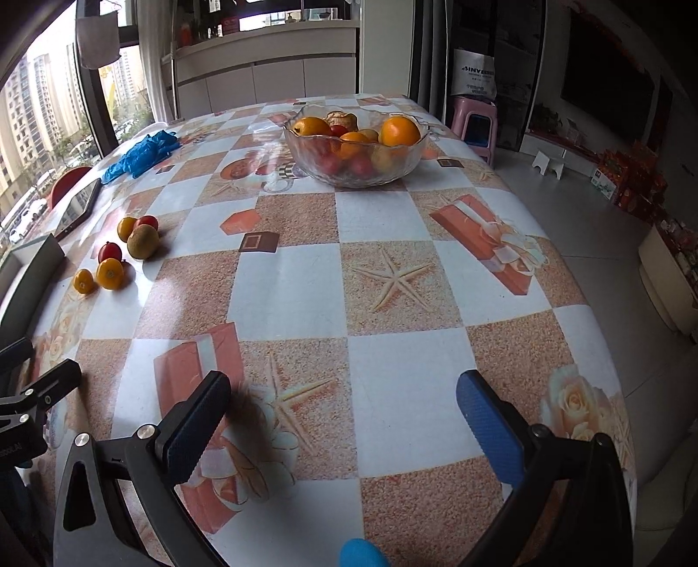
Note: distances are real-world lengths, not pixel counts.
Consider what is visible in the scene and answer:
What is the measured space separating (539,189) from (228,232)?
201.6 centimetres

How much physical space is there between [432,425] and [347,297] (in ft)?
0.254

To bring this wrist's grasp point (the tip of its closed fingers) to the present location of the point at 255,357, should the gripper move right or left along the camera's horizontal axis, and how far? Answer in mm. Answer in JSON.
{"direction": "left", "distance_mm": 43}

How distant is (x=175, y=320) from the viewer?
13.2 cm

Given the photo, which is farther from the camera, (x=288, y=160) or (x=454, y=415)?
(x=288, y=160)

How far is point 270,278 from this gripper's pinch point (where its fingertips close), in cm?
6.7

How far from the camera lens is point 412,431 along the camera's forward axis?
100 millimetres

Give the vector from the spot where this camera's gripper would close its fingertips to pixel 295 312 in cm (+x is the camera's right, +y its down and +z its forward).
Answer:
(-2.5, -2.9, 0.7)

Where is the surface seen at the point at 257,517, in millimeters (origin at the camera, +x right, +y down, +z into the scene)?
(-34, 88, 77)

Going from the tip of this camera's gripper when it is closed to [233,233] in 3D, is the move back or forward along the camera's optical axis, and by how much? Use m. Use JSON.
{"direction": "forward", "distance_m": 0.046}

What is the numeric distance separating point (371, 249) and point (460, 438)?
117 millimetres

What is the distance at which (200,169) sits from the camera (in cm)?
25.1

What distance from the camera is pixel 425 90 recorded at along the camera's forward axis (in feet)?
3.526

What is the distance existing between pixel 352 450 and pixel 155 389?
101 mm

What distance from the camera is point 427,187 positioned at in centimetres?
21.0

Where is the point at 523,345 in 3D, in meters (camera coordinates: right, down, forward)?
(0.097, 0.025, 0.119)

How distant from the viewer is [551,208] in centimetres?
123.5

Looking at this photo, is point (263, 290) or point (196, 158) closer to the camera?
point (263, 290)

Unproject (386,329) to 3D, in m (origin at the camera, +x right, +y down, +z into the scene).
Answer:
(0.022, 0.015, 0.130)

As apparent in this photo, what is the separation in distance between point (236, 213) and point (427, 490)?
21.3 cm

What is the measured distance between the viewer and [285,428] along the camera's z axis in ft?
0.332

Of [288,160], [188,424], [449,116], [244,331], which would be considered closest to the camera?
[188,424]

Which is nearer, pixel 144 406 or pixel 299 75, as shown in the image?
pixel 144 406

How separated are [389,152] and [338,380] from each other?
15.4 cm

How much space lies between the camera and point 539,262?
0.151 m

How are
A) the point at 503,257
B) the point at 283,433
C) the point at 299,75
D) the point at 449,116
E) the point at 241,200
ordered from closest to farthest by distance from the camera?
1. the point at 283,433
2. the point at 503,257
3. the point at 241,200
4. the point at 299,75
5. the point at 449,116

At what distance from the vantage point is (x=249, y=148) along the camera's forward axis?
0.278m
